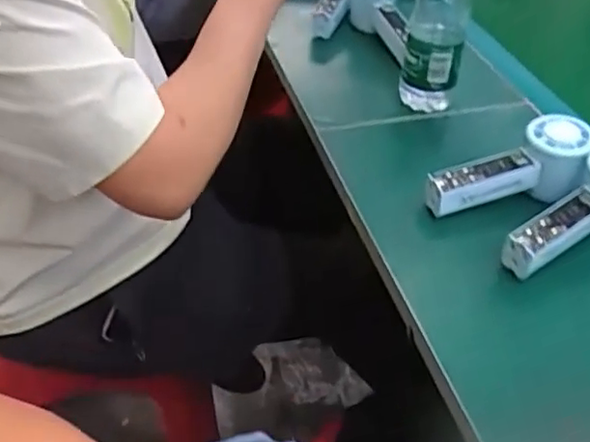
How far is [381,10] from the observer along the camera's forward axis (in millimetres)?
863

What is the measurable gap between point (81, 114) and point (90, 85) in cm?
2.3

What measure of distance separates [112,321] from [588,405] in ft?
1.652

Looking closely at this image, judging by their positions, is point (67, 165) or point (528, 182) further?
point (528, 182)

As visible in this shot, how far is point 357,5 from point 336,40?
53mm

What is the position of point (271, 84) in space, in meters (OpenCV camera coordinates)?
(-0.029, -0.170, 0.785)

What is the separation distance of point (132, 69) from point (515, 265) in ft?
1.090

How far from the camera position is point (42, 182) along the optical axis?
50.6 cm

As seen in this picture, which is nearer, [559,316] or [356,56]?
[559,316]

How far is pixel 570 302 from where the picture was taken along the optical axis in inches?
23.58

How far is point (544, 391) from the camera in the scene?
652 mm

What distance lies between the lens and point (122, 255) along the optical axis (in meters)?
0.646

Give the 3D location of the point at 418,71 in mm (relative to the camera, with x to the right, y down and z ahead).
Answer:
(131, -158, 664)

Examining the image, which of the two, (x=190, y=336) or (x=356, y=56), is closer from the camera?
(x=190, y=336)

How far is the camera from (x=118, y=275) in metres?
0.655

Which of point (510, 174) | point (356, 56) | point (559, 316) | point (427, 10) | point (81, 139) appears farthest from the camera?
point (356, 56)

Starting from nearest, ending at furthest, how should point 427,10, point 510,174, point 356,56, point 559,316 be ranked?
point 510,174 < point 559,316 < point 427,10 < point 356,56

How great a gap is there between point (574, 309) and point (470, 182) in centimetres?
18.1

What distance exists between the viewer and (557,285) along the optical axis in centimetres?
58.9

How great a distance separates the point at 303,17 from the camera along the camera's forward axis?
0.808 m

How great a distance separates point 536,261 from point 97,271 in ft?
1.379

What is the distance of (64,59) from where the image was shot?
449 millimetres

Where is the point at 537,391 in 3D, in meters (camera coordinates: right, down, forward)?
(0.255, 0.179, 0.654)
